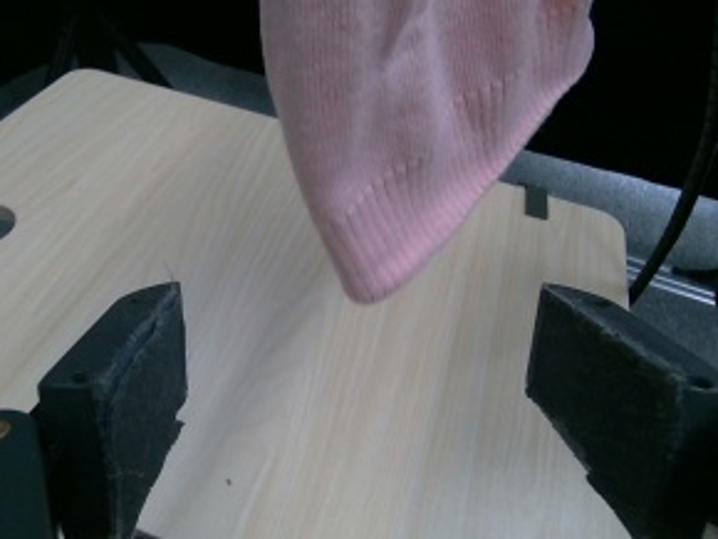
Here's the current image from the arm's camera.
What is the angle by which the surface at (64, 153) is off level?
roughly 0°

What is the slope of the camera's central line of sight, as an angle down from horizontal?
roughly 47°

